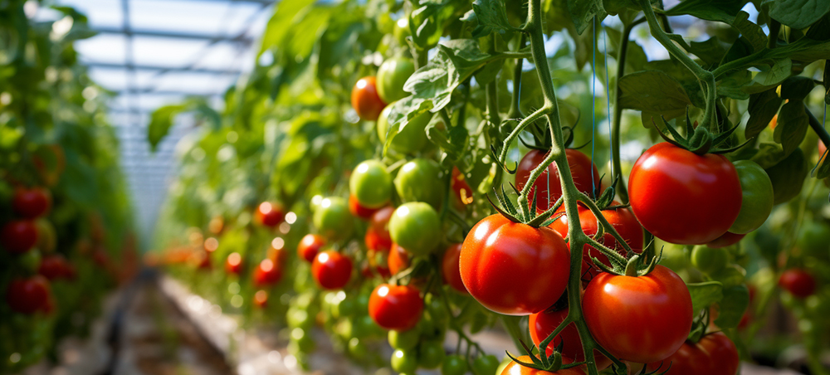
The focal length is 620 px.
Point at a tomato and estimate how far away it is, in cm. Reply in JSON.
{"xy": [684, 194], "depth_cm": 38.3}
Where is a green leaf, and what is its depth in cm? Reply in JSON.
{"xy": [653, 94], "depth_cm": 47.9}
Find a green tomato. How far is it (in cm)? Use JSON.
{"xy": [753, 197], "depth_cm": 43.2}
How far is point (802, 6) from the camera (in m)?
0.428
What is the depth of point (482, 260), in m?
0.402
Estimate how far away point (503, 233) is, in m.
0.397
